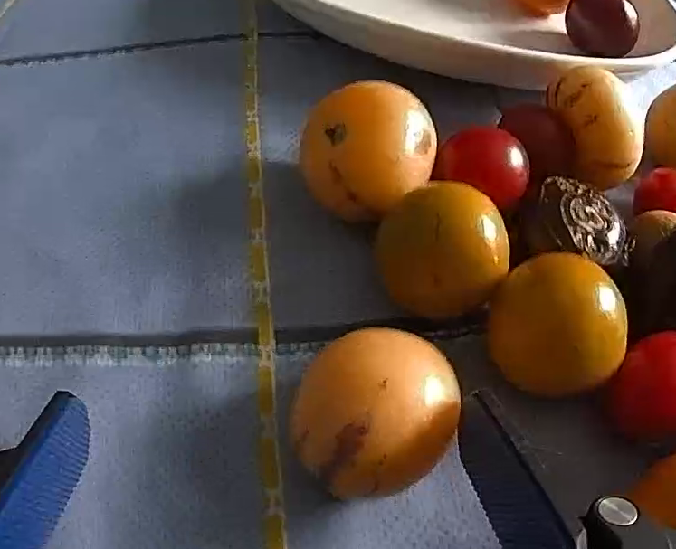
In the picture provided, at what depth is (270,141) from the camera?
205 millimetres

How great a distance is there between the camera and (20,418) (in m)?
0.132

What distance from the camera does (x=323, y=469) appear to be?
0.113 meters

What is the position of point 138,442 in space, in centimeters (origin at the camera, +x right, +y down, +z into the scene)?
(-5.0, 4.4, 13.2)

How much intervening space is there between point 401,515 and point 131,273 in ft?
0.348

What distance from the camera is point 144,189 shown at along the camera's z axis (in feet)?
0.609

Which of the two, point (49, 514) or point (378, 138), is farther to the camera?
point (378, 138)

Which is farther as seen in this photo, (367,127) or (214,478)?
(367,127)

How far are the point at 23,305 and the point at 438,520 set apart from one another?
135 millimetres

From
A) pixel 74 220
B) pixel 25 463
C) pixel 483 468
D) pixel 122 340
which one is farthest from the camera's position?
pixel 74 220

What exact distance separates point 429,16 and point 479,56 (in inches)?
3.53

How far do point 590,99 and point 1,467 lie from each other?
19.6 centimetres

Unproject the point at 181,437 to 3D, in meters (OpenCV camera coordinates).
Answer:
(-0.039, 0.042, 0.135)

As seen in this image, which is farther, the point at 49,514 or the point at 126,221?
the point at 126,221

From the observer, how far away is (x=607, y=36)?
9.37 inches

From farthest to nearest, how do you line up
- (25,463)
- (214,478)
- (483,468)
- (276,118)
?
(276,118) → (214,478) → (483,468) → (25,463)

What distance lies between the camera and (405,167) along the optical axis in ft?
0.519

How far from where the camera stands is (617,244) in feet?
0.525

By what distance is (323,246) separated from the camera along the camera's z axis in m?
0.176

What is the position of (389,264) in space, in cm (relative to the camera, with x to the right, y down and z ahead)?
(1.4, -0.3, 14.8)

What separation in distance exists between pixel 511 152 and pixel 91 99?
0.174 meters

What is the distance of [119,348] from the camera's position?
0.486 ft

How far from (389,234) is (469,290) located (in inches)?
1.02
